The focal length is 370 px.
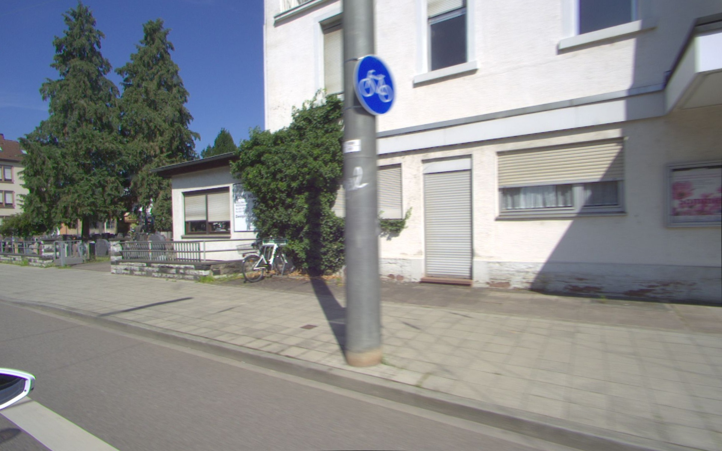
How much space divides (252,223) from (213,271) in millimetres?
1700

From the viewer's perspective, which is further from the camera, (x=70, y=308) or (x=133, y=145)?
(x=133, y=145)

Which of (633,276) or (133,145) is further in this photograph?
(133,145)

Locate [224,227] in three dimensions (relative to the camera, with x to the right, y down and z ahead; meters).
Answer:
(-4.54, -0.17, 12.26)

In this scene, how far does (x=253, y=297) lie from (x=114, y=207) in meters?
22.7

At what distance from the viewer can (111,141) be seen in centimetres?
2442

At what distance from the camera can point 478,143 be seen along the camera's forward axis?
25.7ft

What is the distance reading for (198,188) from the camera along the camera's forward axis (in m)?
13.0

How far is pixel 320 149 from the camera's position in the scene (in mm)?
4122

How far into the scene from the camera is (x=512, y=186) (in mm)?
7518

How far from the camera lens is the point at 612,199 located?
662 cm

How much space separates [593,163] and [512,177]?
1.41 m

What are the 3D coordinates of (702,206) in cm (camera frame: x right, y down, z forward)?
(553, -40, 599)

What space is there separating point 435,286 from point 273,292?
3.56 m

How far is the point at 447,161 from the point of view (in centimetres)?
824

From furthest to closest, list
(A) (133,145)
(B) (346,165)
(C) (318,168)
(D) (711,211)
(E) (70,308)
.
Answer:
(A) (133,145) → (B) (346,165) → (E) (70,308) → (D) (711,211) → (C) (318,168)

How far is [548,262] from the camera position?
282 inches

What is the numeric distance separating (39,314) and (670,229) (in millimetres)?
11457

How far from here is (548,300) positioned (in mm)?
6615

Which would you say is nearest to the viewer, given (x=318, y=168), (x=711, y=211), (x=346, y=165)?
(x=318, y=168)

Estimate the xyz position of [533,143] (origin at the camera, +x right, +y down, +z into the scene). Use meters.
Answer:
(3.39, -1.69, 7.26)

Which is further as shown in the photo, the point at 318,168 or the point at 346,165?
the point at 346,165

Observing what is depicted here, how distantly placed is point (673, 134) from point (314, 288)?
6.47 meters
